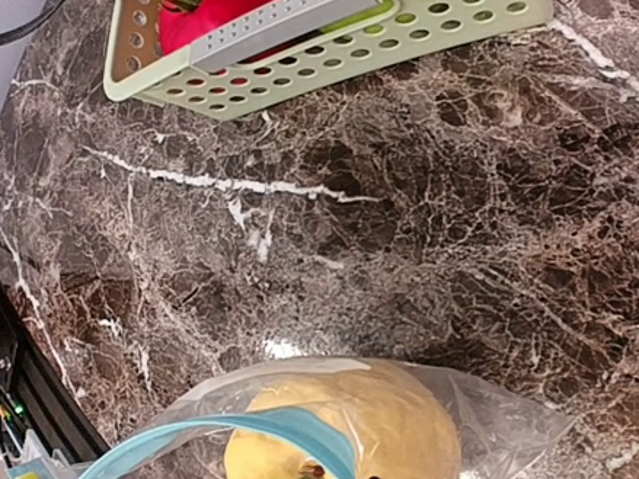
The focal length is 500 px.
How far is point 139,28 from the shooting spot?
0.237 meters

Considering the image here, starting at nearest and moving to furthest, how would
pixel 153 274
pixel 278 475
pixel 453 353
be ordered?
pixel 278 475
pixel 453 353
pixel 153 274

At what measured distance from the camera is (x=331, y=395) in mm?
131

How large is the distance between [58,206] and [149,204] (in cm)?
13.7

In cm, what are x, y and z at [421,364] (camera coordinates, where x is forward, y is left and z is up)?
(20.7, -4.4, -5.4)

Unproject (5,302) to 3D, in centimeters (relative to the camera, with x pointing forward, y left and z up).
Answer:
(44.7, 32.8, -6.3)

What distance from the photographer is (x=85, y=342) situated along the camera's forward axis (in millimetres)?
351

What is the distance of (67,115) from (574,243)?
42.3 centimetres

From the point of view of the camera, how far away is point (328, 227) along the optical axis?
243 mm

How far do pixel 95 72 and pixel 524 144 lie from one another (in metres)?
0.365

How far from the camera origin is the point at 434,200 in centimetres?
21.5

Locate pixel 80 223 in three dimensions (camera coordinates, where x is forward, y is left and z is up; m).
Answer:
(0.372, 0.192, 0.013)

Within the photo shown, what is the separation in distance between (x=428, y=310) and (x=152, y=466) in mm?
219

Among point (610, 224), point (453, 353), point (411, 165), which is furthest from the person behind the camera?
point (411, 165)

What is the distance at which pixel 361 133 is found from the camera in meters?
0.239

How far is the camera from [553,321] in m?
0.181

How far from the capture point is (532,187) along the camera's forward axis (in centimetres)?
19.2

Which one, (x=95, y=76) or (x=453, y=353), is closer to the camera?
(x=453, y=353)

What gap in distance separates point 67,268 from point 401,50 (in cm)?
31.3

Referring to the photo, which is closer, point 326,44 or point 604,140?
point 604,140

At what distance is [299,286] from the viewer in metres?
0.249

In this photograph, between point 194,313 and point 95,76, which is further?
point 95,76

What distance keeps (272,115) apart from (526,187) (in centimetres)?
14.4
